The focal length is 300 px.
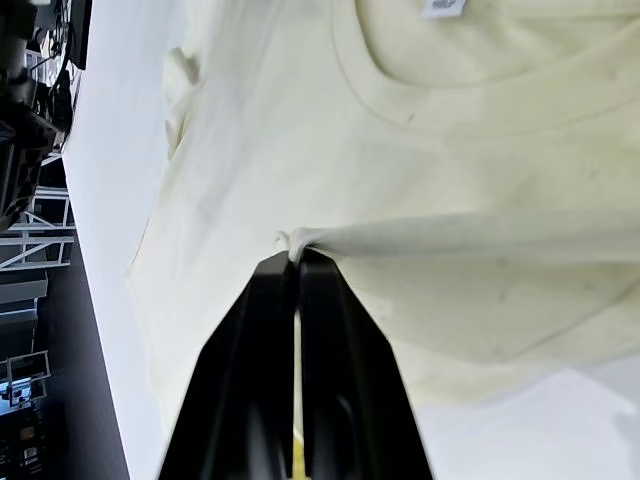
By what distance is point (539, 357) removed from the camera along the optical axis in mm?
114

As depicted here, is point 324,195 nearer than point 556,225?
No

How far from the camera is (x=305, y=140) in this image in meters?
0.20

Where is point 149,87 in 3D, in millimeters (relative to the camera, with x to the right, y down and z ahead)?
(-200, -197, 362)

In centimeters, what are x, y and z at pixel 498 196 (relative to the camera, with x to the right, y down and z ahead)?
(7.3, -2.3, 12.2)

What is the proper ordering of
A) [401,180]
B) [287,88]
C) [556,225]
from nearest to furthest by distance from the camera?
[556,225], [401,180], [287,88]

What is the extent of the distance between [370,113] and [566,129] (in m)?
0.09

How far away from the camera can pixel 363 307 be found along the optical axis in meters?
0.07

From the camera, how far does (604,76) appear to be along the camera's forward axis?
10.4 cm

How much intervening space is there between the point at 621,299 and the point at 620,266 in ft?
0.04

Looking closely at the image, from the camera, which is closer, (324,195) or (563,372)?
(563,372)

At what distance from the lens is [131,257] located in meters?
0.42

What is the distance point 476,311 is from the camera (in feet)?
0.41

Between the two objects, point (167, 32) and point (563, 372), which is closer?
point (563, 372)

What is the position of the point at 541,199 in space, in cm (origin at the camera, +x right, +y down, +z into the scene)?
(8.3, -2.0, 11.3)

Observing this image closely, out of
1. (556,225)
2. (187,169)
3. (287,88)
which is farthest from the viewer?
(187,169)

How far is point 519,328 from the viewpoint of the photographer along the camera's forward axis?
0.12 metres

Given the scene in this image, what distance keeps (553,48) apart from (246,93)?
0.656 feet

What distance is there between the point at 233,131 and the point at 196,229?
0.344 ft

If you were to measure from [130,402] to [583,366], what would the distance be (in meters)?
0.51

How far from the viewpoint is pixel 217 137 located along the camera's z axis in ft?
0.88

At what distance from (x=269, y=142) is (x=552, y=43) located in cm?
16.8

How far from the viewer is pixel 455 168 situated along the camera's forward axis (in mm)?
135
